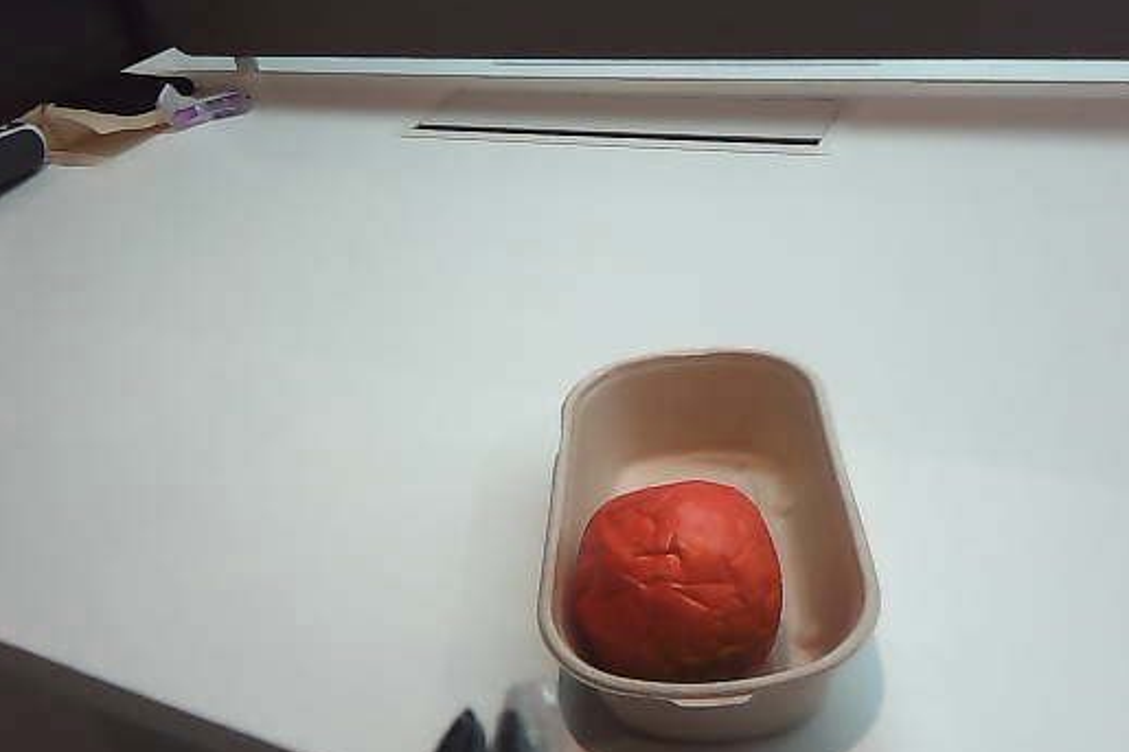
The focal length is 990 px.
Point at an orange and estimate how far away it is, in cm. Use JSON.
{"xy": [676, 579], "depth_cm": 31.9}
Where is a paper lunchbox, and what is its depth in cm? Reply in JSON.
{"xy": [831, 542], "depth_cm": 37.5}
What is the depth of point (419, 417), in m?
0.53
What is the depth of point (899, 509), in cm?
42.5
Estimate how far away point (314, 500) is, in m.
0.48
